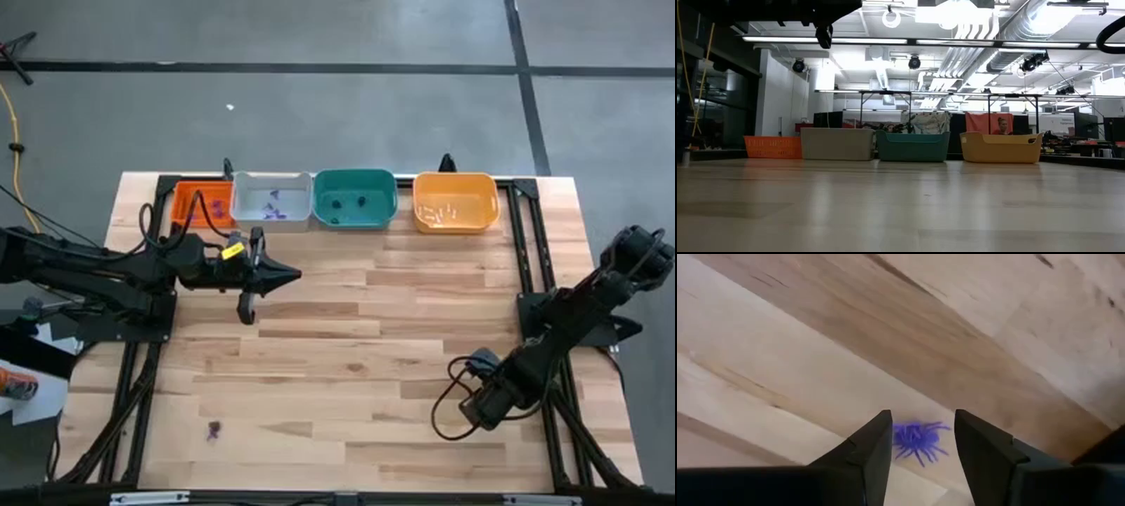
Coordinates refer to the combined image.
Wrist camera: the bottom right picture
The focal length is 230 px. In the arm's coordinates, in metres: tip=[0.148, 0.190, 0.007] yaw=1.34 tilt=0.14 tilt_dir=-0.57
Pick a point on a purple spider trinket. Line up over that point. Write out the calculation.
Purple spider trinket: at (918, 439)
Where the gripper would land: (926, 401)
Gap right in the picture ≈ -0.004 m
Gap up in the picture ≈ -0.026 m
Picture right, in the arm's axes = (cos(yaw), sin(yaw)) = (cos(1.34), sin(1.34)) = (0.229, 0.973)
Picture up, in the arm's axes = (-sin(yaw), cos(yaw)) = (-0.973, 0.229)
Move = gap right * picture right + gap up * picture up = -0.004 * (0.229, 0.973) + (-0.026) * (-0.973, 0.229) = (0.024, -0.010) m
Goal = tip + move = (0.148, 0.190) + (0.024, -0.010) = (0.172, 0.180) m
Length of the move = sqrt(0.024^2 + (-0.010)^2) = 0.026 m
Lined up before the move (within 0.02 m)? 0.026 >= 0.02, so no
